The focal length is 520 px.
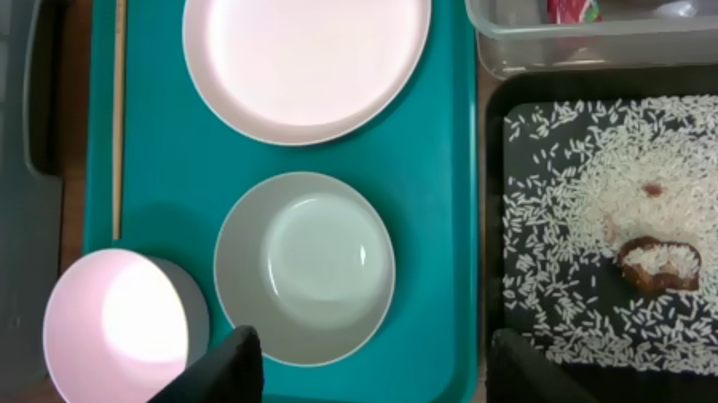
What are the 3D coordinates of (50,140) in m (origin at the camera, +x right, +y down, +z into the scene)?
(-0.265, -0.052, 0.446)

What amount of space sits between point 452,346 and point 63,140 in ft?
1.178

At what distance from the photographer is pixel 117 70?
1.368 ft

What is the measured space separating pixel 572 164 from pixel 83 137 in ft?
1.260

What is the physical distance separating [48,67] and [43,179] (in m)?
0.096

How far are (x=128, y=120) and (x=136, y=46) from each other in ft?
0.199

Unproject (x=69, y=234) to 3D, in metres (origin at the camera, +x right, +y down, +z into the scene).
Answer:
(-0.242, 0.027, 0.441)

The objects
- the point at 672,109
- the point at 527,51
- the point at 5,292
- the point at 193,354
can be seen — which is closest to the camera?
the point at 527,51

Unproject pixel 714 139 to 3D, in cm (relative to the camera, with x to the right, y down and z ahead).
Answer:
(21.3, -3.7, 30.2)

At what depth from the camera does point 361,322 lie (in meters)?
0.353

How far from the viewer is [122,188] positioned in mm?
420

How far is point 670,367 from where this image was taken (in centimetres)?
31.1

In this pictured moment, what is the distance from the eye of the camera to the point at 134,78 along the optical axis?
1.375ft

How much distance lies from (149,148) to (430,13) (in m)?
0.242

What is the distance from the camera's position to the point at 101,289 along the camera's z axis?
0.398 meters

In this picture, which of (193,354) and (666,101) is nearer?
(666,101)

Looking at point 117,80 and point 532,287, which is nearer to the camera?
point 532,287

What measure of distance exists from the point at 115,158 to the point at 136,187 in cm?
2.9

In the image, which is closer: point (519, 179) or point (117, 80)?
point (519, 179)

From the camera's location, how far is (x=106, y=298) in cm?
40.4

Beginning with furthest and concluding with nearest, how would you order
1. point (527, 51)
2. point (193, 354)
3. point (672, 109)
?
1. point (193, 354)
2. point (672, 109)
3. point (527, 51)

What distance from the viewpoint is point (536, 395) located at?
0.069 meters

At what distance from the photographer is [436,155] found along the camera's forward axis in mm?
350
